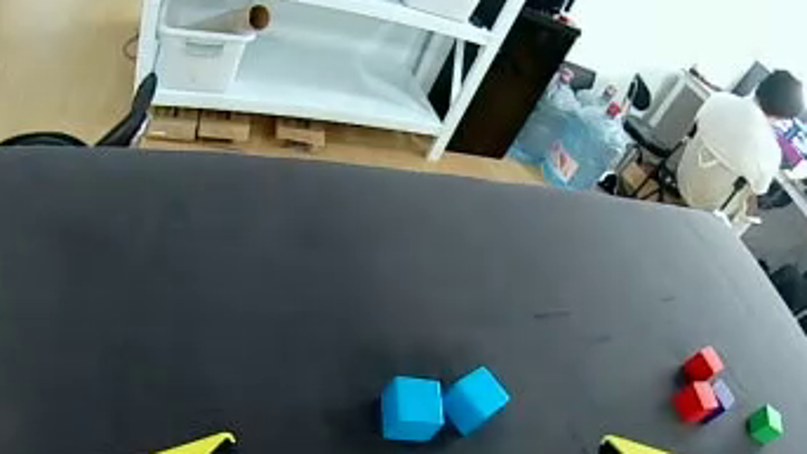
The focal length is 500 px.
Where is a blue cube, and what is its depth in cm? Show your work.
Pixel: (410, 398)
Edge pixels: (382, 409), (443, 409)
Apparent size = 443 - 382 = 61 px
Real size ≈ 3.7 cm
Distance from the camera = focal length · real size / apparent size = 500 · 3.7 / 61 = 30.3 cm
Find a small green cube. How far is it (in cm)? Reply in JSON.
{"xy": [765, 426], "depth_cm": 42.8}
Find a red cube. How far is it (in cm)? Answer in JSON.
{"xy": [692, 403], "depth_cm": 40.7}
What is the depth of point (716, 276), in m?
0.66
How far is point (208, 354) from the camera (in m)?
0.28
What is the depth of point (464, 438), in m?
0.32
